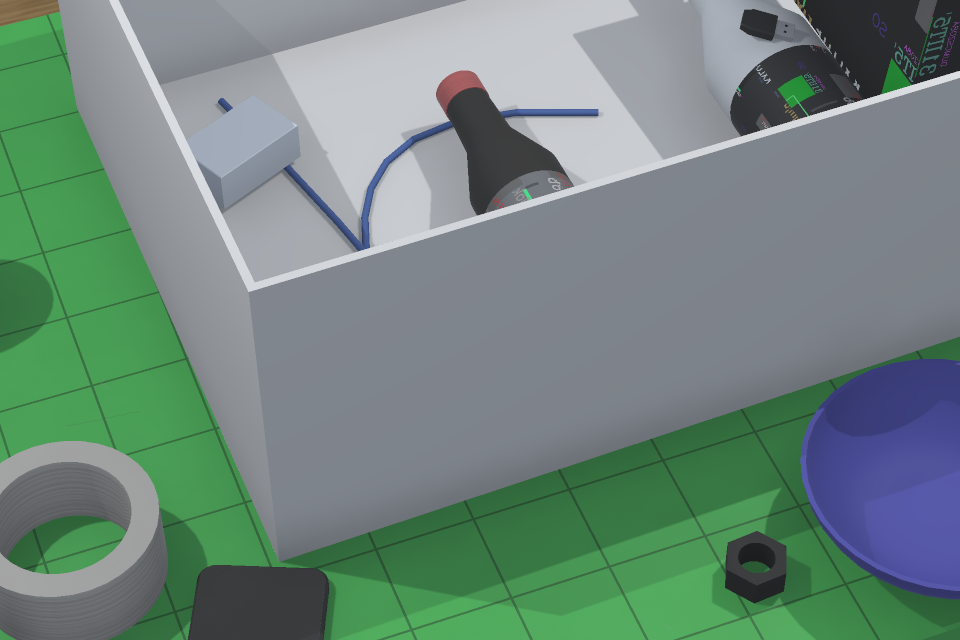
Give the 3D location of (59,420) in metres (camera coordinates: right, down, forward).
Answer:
(-0.244, 0.058, 1.432)

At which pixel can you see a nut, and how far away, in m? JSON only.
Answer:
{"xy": [756, 552], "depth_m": 1.355}

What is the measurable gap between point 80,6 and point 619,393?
1.299ft

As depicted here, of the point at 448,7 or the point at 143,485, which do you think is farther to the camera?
the point at 448,7

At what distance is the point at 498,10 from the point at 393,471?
43.9 centimetres

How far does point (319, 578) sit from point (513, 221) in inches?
9.51

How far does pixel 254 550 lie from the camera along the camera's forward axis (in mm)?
1368

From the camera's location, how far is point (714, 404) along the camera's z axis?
142.1 cm

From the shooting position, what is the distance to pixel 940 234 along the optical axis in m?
1.391

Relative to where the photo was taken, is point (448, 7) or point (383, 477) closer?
point (383, 477)

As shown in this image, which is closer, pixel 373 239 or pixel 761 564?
pixel 761 564

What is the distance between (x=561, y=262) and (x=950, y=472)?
0.280m

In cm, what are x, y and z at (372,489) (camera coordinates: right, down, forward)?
(-5.9, 9.3, 135.0)

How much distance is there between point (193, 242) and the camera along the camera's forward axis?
1.317m

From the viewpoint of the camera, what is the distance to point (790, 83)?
1.508m

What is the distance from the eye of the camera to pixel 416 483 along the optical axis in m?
1.362

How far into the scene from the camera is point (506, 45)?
1.644 meters

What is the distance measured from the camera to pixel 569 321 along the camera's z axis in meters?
1.314
